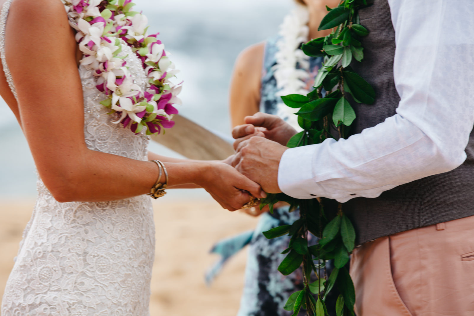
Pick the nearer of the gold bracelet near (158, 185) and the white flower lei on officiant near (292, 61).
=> The gold bracelet.
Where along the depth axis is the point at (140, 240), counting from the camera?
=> 105.8 centimetres.
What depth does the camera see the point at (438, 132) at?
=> 90.7 centimetres.
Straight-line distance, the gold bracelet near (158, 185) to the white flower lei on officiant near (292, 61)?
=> 64.5 centimetres.
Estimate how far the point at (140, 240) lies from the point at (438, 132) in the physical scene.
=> 48.6 centimetres.
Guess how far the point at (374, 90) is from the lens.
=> 99.9 centimetres.
